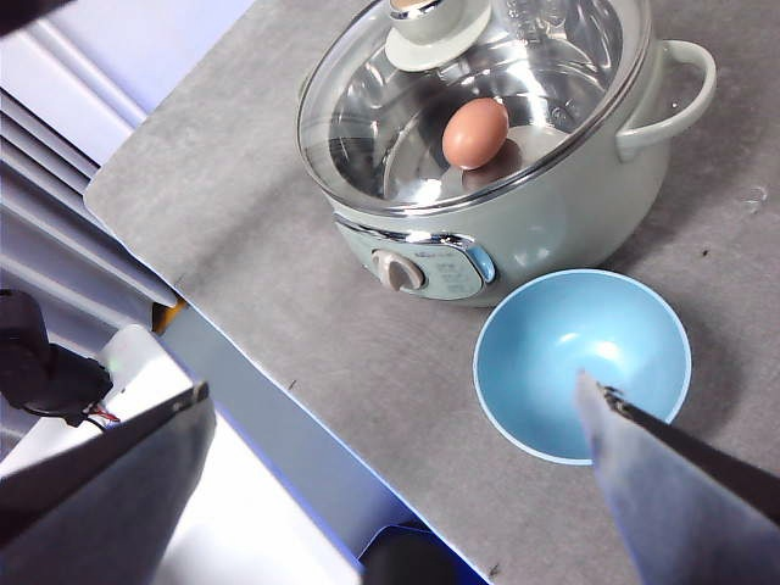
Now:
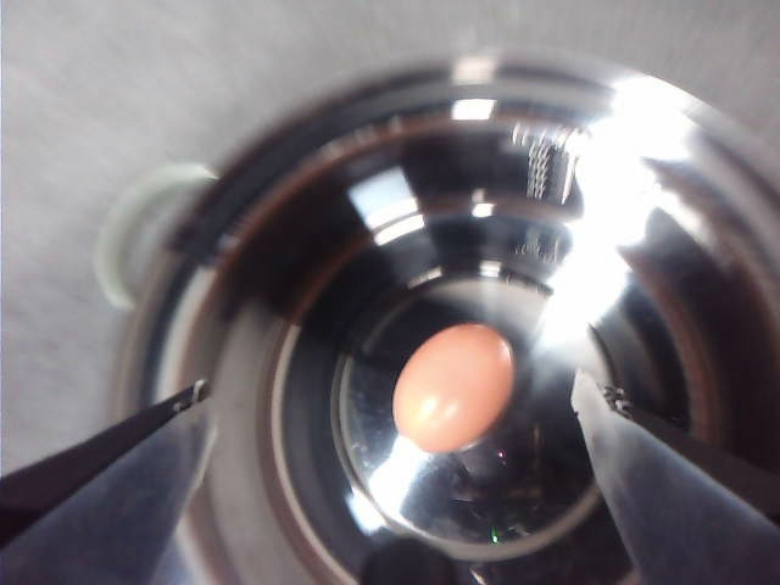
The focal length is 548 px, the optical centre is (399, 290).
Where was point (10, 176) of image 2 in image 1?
[228, 152]
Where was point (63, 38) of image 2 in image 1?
[257, 81]
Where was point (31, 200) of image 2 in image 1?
[240, 160]
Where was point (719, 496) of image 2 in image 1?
on the gripper
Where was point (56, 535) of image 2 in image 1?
on the gripper
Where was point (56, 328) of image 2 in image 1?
[257, 216]
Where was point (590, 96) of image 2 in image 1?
out of view
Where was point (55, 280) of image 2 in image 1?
[256, 194]
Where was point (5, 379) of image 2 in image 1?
[227, 246]
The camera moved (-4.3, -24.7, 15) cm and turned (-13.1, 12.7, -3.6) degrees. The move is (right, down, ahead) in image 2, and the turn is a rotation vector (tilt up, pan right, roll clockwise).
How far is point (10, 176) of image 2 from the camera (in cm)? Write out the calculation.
Same point in image 1: (228, 152)
Lens distortion: small
Corrected for the turn = (228, 152) rotated by (13.1, -12.7, 3.6) degrees = (72, -34)
Shift in y = -34 - 176 = -210 px
Pixels from centre = -34 - 290 = -324 px
Depth = (focal length * move down - pixels from centre * move ahead) / shift = (548 * (-24.7) - (-324) * 15) / (-210) = (-13535.6 - (-4860)) / (-210) = -8675.6 / (-210) = 41.3 cm
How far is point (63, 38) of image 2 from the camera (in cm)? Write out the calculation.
Same point in image 1: (257, 81)
Lens distortion: small
Corrected for the turn = (257, 81) rotated by (13.1, -12.7, 3.6) degrees = (108, -125)
Shift in y = -125 - 38 = -163 px
Pixels from centre = -125 - 290 = -415 px
Depth = (focal length * move down - pixels from centre * move ahead) / shift = (548 * (-24.7) - (-415) * 15) / (-163) = (-13535.6 - (-6225)) / (-163) = -7310.6 / (-163) = 44.9 cm
